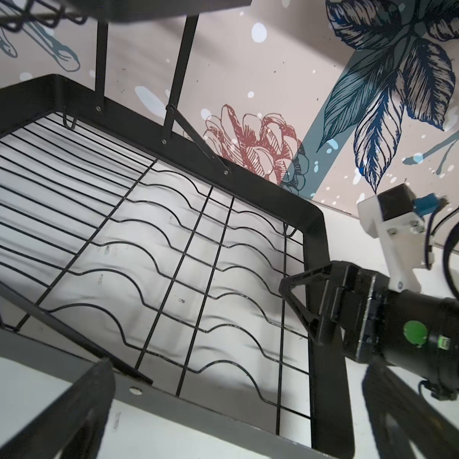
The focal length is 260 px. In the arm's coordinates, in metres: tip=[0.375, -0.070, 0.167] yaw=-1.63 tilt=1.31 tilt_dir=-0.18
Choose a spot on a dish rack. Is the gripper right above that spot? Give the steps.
Dish rack: at (132, 247)
Spot straight below the gripper: (150, 451)
Offset right in the image ~ -0.059 m
Offset up in the image ~ 0.157 m
Image right, in the arm's axes = (cos(yaw), sin(yaw)) = (cos(-1.63), sin(-1.63)) = (-0.059, -0.998)
Image up, in the arm's axes = (-sin(yaw), cos(yaw)) = (0.998, -0.059)
Move = offset right * image right + offset up * image up = -0.059 * (-0.059, -0.998) + 0.157 * (0.998, -0.059) = (0.160, 0.050) m
Goal = tip + move = (0.375, -0.070) + (0.160, 0.050) = (0.535, -0.020) m
Length of the move = sqrt(0.160**2 + 0.050**2) = 0.168 m
Lined up (within 0.02 m)? 0.168 >= 0.02, so no
